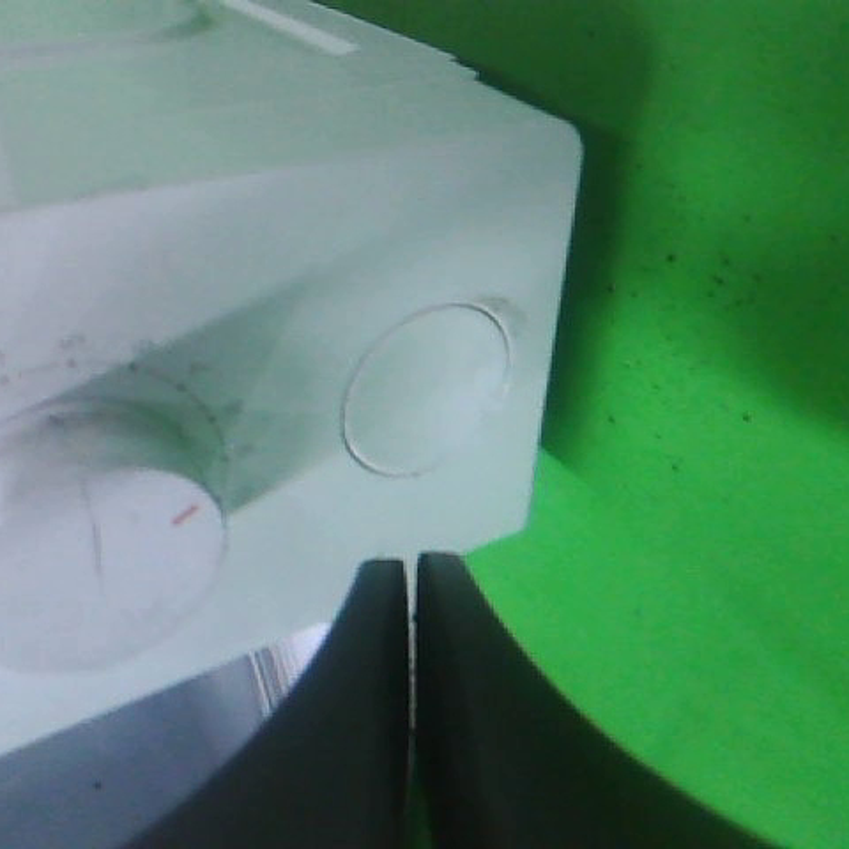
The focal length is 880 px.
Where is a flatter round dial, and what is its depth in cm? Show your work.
Position in the image: (423, 391)
Edge pixels: (355, 455), (498, 323)
Span in the image = √((498 − 355)² + (455 − 323)²) = 195 px
Real span ≈ 3.3 cm
Distance = focal length × real span / span in the image = 880 × 3.3 / 195 = 14.9 cm
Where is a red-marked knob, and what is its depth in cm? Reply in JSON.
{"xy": [71, 531], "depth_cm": 11.2}
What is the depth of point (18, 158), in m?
0.118
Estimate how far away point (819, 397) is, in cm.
13.1
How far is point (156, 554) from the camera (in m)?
0.121
